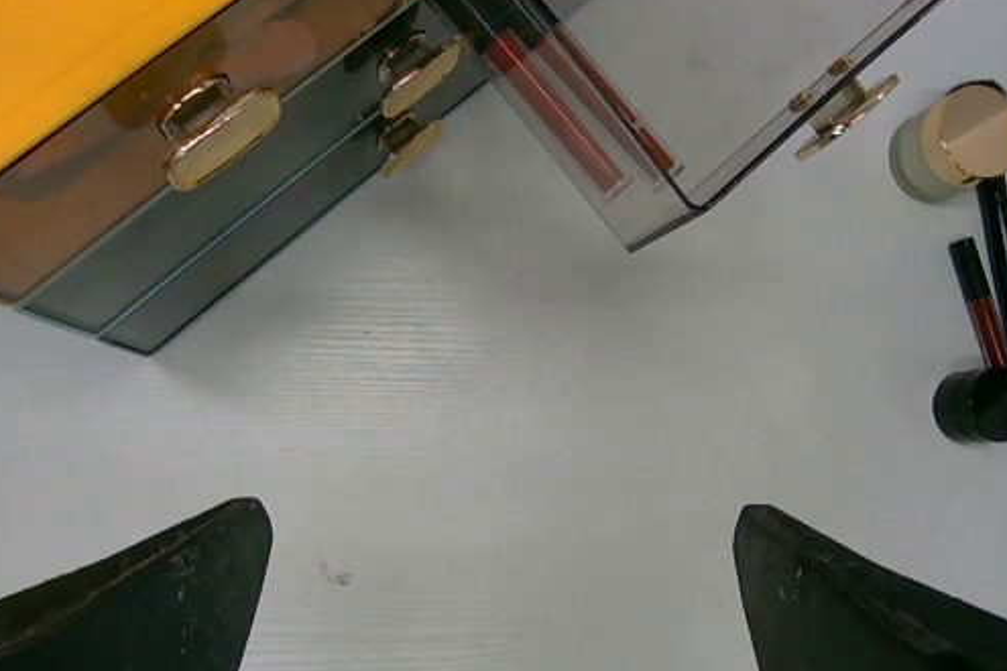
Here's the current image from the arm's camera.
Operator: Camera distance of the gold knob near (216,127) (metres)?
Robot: Around 0.217 metres.
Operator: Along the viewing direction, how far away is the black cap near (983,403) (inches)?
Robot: Around 18.5 inches.
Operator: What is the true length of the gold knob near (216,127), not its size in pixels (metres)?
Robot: Around 0.031 metres.
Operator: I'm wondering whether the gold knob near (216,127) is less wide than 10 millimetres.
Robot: No.
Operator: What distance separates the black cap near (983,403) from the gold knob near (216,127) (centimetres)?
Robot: Around 44.3 centimetres.
